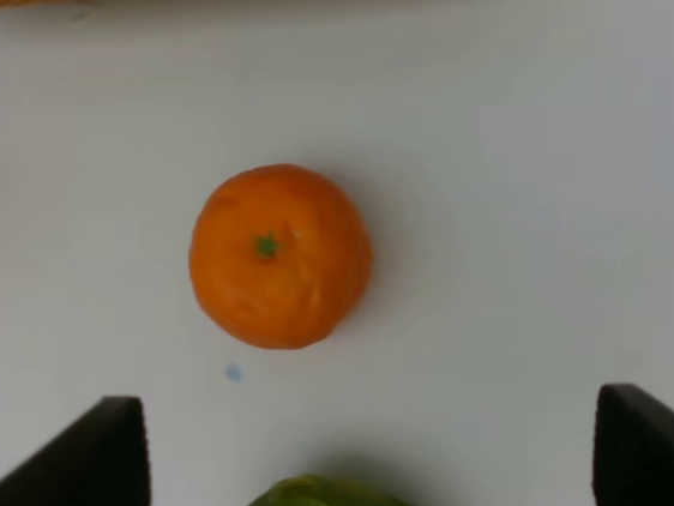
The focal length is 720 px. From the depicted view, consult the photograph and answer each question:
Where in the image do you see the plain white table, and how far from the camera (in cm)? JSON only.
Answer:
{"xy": [539, 168], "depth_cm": 34.2}

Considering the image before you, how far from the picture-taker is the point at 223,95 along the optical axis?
14.68 inches

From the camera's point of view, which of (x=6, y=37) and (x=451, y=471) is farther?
(x=6, y=37)

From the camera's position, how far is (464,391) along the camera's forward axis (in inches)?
12.88

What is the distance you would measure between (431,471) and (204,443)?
0.105 metres

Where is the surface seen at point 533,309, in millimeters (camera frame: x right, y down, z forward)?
(89, 26, 330)

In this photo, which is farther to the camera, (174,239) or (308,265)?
(174,239)

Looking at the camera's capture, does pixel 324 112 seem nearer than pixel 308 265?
No

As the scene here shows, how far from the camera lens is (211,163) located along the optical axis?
1.203ft

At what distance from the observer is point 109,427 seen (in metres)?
0.105

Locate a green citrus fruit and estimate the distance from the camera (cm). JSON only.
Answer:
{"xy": [329, 503], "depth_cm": 27.6}

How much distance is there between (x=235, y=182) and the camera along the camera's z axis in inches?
12.39

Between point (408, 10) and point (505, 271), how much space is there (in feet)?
0.466

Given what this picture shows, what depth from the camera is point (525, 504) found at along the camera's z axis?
12.38 inches

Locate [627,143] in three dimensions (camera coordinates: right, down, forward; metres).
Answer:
(0.136, -0.051, 0.338)

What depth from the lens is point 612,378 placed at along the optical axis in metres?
0.319

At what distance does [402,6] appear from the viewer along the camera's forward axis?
1.206ft

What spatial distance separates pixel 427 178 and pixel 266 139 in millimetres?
84

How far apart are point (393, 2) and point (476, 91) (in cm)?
6.4
